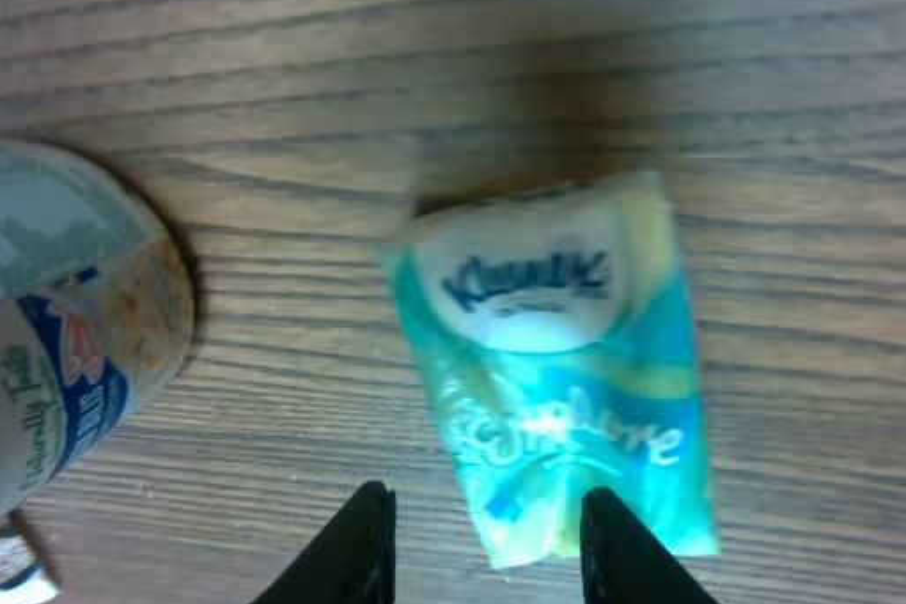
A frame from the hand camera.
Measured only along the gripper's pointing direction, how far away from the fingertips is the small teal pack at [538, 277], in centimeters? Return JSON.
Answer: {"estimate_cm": 1.7}
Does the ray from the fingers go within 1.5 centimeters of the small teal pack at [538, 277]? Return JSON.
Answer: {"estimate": false}
